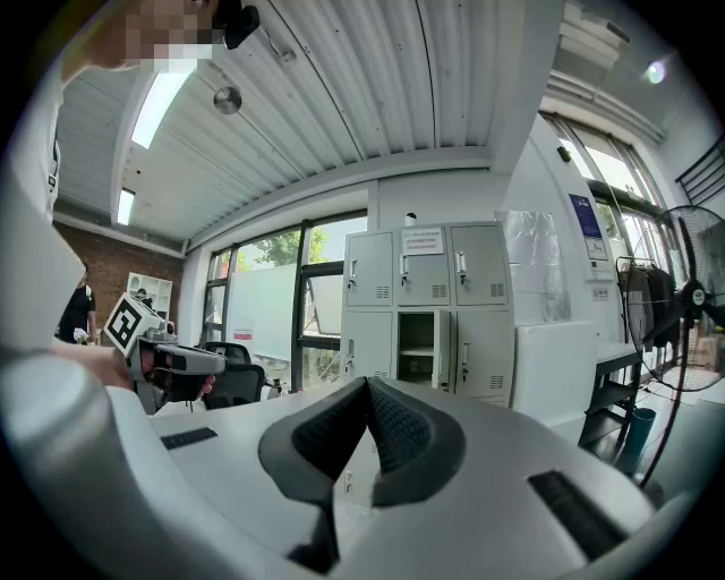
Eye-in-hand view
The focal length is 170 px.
How far away from the viewer does pixel (256,164) sit, in centimetres? About 148 cm.
What is the distance between the camera and pixel (308,321), in centimetres? About 204 cm.
Say the depth of pixel (391,187). Report lengths in centimetres. About 151 cm.
For pixel (369,339) and pixel (358,209), which is farther from the camera? Pixel (358,209).
Okay, pixel (206,309) versus pixel (230,293): which one's closer to the camera? Pixel (230,293).
Find the real distance, not the image one, between pixel (256,164) and pixel (369,339). Report lengths in centimetres. About 216 cm.
How far apart, point to point, are pixel (230,293) and pixel (206,309), in centimetres? About 132 cm.
Please give distance of pixel (358,209) from pixel (391,187). Report lengths in centimetres. About 53 cm.
